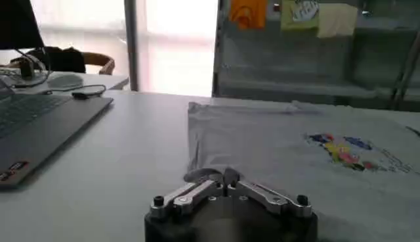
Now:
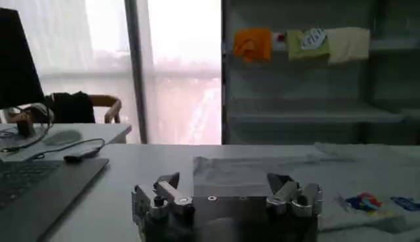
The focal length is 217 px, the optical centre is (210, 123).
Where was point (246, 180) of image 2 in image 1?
[232, 120]
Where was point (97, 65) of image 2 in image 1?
[89, 22]
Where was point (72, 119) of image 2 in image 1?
hidden
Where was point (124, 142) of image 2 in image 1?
[123, 90]
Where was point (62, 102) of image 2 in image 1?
[54, 56]
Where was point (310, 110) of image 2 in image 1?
[295, 82]
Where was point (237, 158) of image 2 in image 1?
[226, 106]
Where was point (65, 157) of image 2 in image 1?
[73, 93]
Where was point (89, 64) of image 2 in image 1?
[81, 20]
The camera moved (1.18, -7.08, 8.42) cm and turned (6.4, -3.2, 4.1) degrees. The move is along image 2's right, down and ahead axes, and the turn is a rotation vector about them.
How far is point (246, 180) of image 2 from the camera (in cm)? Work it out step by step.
Match in image 1: (232, 120)
Lens distortion: small
Corrected for the turn = (232, 120) rotated by (-6.4, 3.2, -4.1) degrees = (245, 142)
Shift in y = 142 - 180 = -38 px
Pixels from centre = 142 - 123 = 19 px
Depth = (focal length * move down - pixels from centre * move ahead) / shift = (217 * (-7.08) - 19 * 8.42) / (-38) = (-1536.36 - 159.98) / (-38) = -1696.34 / (-38) = 44.6 cm
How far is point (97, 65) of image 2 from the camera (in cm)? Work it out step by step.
Match in image 1: (89, 22)
Lens distortion: small
Corrected for the turn = (89, 22) rotated by (-6.4, 3.2, -4.1) degrees = (103, 60)
Shift in x = 103 - 97 = 6 px, too small to triangulate
Depth: about 175.8 cm
